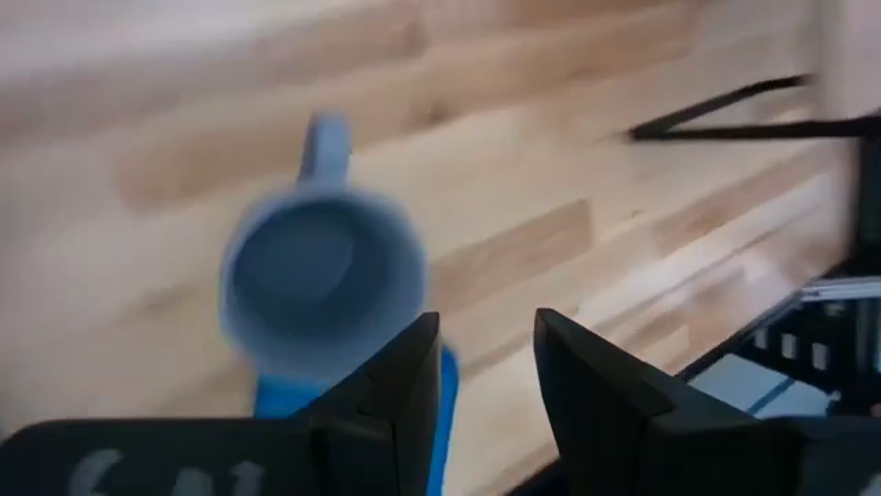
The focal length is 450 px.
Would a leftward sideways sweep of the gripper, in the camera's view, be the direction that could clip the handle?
yes
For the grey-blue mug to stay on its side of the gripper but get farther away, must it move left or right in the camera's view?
left
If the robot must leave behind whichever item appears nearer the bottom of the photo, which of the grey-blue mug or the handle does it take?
the handle
